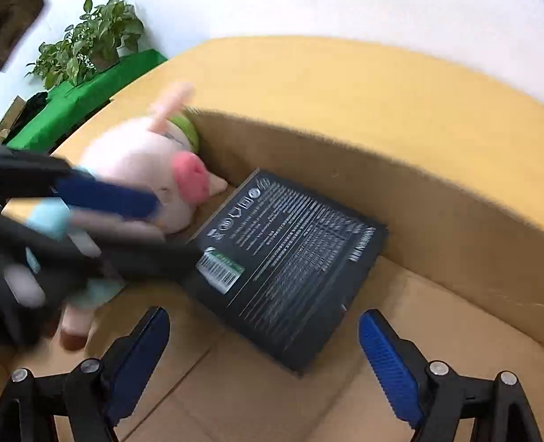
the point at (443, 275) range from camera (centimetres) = 16.4
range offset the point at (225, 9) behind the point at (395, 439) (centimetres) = 51.7
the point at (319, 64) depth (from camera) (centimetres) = 43.6
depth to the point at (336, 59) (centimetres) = 44.2
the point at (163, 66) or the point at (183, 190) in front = point at (183, 190)
